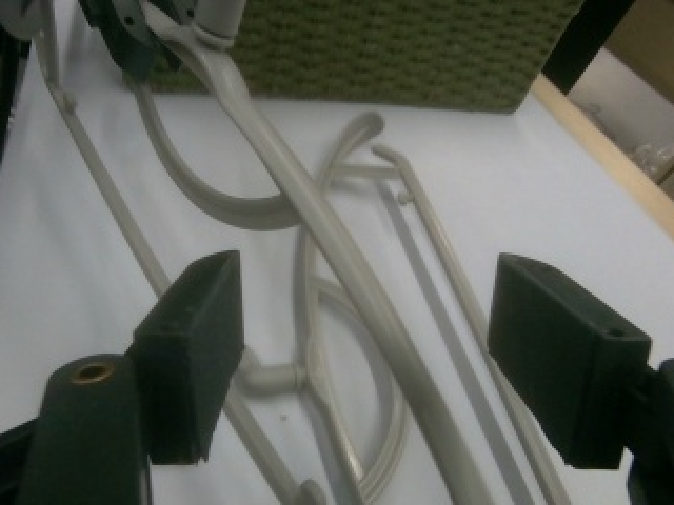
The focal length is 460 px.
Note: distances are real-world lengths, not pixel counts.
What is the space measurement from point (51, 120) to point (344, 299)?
9.28 inches

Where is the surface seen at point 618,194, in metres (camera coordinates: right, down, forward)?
(0.256, -0.053, 0.421)

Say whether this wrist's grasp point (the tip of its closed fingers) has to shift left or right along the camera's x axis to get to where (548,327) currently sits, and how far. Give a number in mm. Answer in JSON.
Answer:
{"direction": "right", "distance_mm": 32}

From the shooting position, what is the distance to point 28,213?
0.836 feet

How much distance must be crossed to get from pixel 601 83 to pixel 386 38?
7.015 feet

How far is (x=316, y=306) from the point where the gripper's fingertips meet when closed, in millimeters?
148

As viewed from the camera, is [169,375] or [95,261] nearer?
[169,375]

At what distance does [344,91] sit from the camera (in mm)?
400

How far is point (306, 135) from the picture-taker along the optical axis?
1.195 ft

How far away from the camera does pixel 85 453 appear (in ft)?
0.164

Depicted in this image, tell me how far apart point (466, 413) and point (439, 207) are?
16.1cm

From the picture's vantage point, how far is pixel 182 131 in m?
0.333

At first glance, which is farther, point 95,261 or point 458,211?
point 458,211

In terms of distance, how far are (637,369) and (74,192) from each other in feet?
0.959

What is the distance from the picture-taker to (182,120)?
0.341 meters

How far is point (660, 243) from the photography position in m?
0.385

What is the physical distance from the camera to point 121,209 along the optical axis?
0.269 meters

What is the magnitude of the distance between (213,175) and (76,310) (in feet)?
0.416

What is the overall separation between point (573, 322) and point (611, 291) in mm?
299

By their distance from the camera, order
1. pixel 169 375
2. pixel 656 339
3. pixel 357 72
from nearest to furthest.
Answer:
pixel 169 375 < pixel 656 339 < pixel 357 72

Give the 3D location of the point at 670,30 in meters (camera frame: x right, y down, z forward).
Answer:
(1.032, -0.688, 1.432)

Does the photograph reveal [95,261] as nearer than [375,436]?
No

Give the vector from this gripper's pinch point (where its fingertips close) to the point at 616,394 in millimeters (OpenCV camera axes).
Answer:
(38, 16, -40)

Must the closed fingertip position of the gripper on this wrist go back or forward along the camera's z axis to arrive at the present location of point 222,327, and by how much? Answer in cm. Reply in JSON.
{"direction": "back", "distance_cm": 2.9}

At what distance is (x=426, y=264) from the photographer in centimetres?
30.3

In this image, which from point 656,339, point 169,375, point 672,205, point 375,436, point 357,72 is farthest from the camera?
point 672,205

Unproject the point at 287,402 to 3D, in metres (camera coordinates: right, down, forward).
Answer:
(-0.024, 0.072, 0.220)
